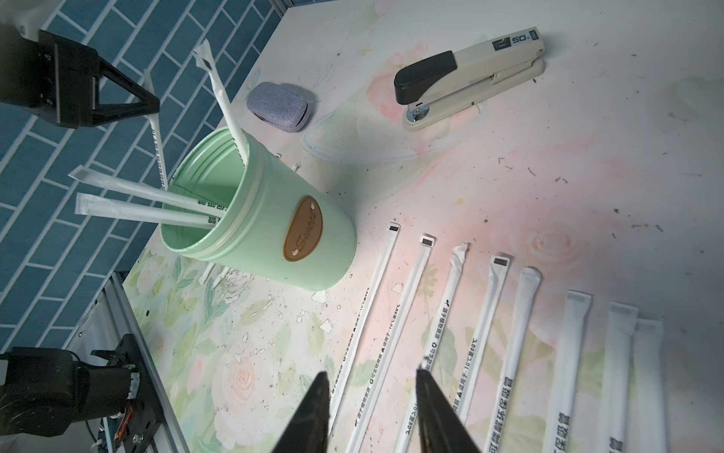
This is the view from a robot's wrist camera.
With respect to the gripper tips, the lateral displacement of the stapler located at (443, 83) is 81 millimeters right.
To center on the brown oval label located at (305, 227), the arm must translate left.
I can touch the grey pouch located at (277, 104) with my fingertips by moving 153 millimeters left, 80 millimeters up and 414 millimeters forward.
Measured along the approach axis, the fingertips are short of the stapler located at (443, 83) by 251 millimeters.
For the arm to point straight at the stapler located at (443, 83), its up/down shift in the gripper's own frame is 101 millimeters up.
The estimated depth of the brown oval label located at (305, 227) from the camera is 231 millimeters.
